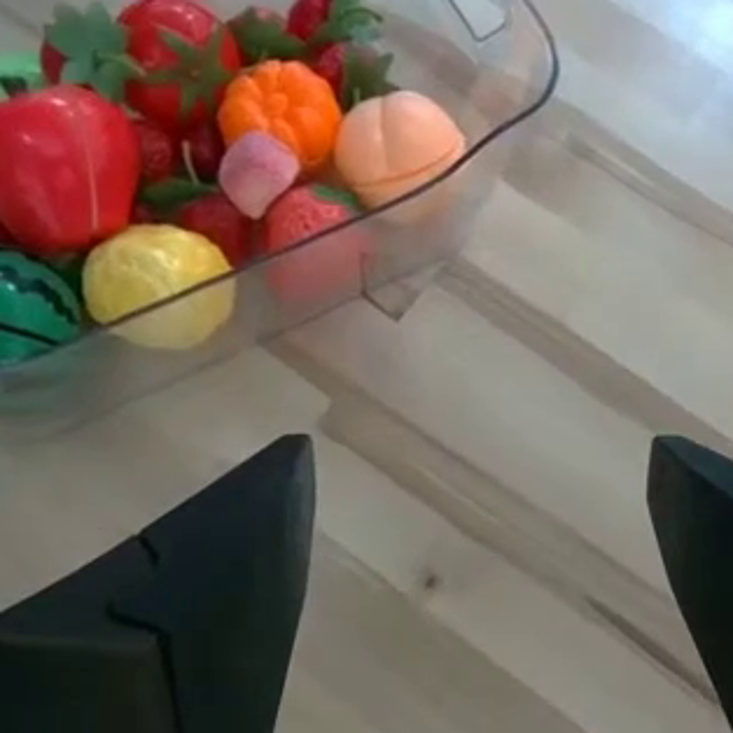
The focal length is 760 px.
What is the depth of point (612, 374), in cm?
32.9
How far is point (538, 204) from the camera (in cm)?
35.6
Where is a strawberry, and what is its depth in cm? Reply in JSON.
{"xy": [332, 17], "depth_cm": 34.6}
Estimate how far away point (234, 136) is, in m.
0.314
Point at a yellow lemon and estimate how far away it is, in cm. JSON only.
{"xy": [157, 260], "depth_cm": 27.6}
